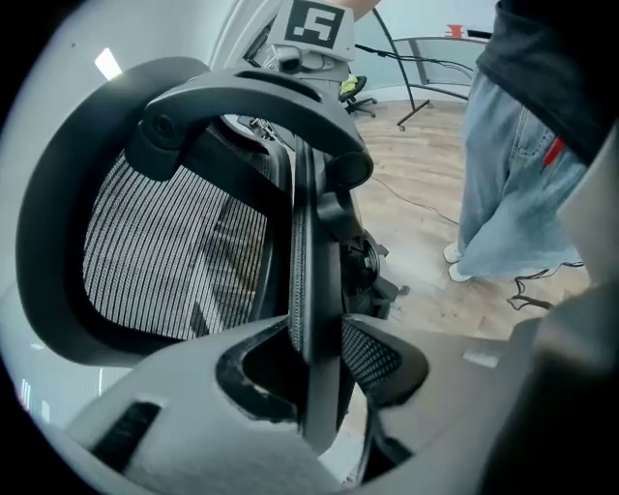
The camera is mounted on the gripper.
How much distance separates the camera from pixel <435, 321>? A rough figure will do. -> 25in
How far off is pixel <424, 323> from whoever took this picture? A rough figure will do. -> 26in
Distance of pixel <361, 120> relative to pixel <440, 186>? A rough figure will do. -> 55in
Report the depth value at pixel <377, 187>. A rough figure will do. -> 44in
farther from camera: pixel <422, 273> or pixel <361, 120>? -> Pixel <361, 120>
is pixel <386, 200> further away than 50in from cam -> No
